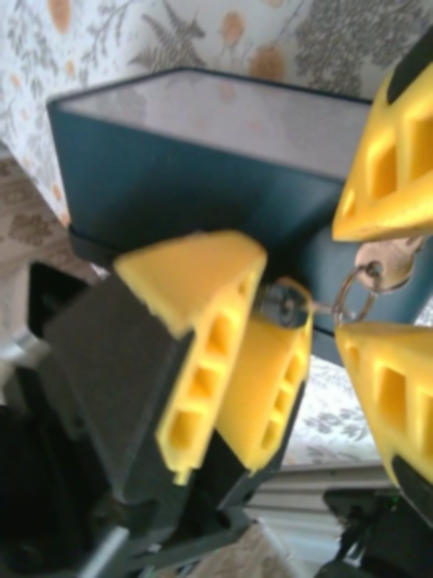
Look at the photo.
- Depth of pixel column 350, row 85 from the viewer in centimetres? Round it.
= 22
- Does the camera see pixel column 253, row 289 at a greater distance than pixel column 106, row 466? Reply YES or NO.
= YES
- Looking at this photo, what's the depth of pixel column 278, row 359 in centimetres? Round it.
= 12
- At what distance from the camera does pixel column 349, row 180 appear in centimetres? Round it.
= 8
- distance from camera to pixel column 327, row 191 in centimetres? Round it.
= 11
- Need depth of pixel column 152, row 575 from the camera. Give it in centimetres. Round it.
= 9
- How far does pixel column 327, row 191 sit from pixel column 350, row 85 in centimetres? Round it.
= 15
